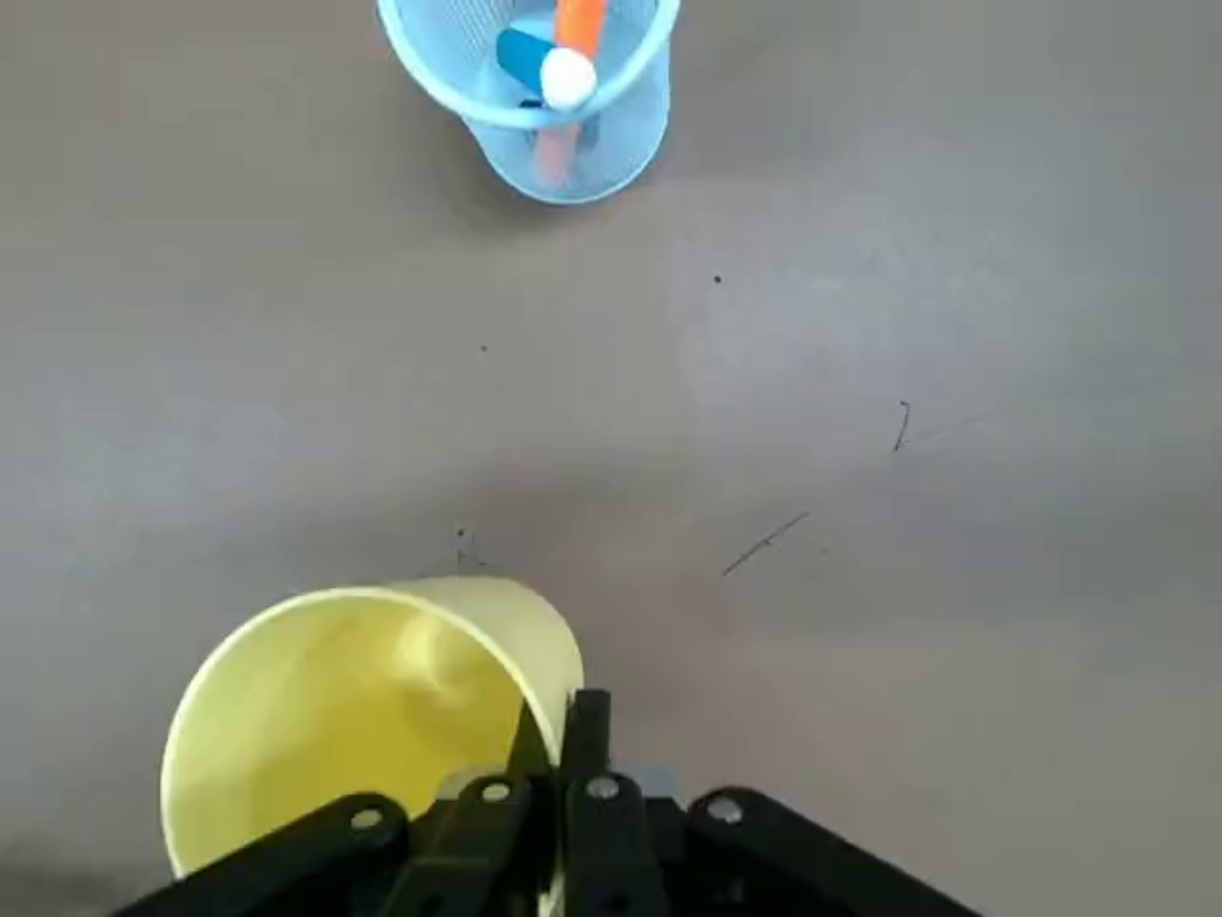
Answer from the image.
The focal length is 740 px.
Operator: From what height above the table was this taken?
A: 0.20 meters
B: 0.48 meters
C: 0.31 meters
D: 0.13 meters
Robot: C
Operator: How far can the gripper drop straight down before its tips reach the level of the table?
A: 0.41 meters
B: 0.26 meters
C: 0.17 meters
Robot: C
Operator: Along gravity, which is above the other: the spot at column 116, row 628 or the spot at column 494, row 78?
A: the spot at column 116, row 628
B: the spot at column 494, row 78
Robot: B
